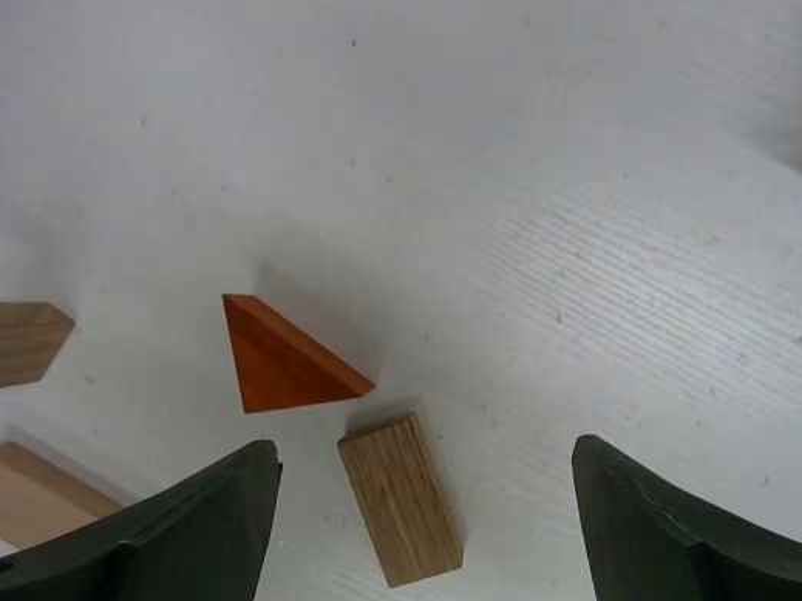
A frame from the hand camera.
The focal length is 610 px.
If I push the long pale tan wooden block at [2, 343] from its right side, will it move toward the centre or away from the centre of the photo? Away from the centre.
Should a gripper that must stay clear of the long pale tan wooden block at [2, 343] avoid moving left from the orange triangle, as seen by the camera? Yes.
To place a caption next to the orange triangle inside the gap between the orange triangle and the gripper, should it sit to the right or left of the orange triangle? Right.
